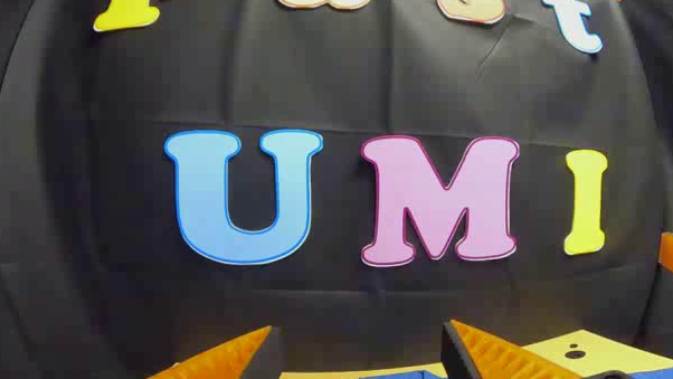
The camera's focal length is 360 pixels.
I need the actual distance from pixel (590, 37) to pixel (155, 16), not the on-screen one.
Roughly 1.151 m.

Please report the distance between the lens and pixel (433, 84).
Roughly 0.710 m.

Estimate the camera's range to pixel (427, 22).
Roughly 0.710 m.

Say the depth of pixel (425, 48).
Roughly 0.707 m.

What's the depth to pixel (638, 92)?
Roughly 0.741 m.

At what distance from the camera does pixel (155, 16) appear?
Roughly 0.684 m.

